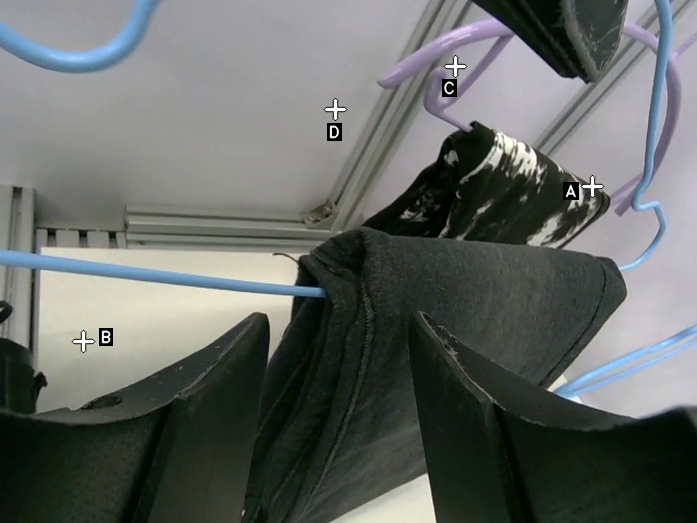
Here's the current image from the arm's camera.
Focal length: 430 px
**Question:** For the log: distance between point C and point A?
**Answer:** That's roughly 23.1 centimetres.

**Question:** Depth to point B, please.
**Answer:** Looks like 38.7 centimetres.

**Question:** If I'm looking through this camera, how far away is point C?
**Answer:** It's roughly 53.1 centimetres from the lens.

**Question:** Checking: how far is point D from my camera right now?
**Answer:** 54.2 centimetres or so.

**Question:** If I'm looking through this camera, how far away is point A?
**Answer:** Estimated at 42.2 centimetres.

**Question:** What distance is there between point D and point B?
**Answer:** It's about 38.3 centimetres.

